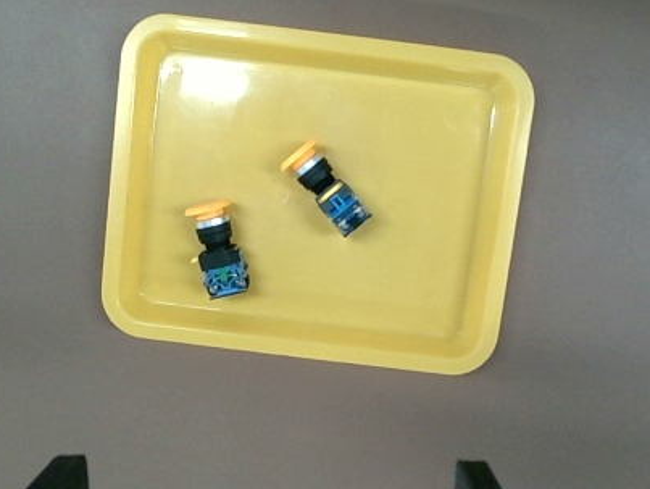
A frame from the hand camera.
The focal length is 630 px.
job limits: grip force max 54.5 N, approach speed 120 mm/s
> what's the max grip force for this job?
54.5 N
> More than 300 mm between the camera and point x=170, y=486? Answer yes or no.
yes
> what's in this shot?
A yellow rounded tray holds two switches with orange mushroom caps, black necks and blue bases, with two dark gripper tips at the bottom edge.
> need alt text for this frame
Two orange-capped push-button switches lying in a yellow tray on a grey-brown surface.
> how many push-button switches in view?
two
